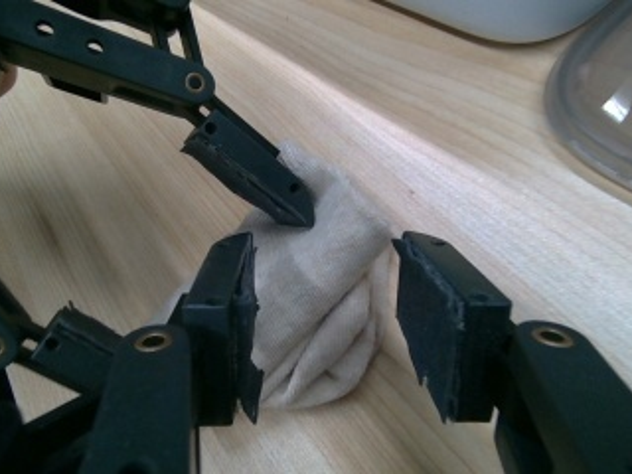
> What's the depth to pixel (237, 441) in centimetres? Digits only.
12.8
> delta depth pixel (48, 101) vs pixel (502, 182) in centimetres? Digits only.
9.5
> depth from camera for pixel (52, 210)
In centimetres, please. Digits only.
19.7
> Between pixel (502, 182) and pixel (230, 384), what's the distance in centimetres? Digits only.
11.4
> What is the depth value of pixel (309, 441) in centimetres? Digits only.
12.3
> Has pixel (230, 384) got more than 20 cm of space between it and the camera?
No.
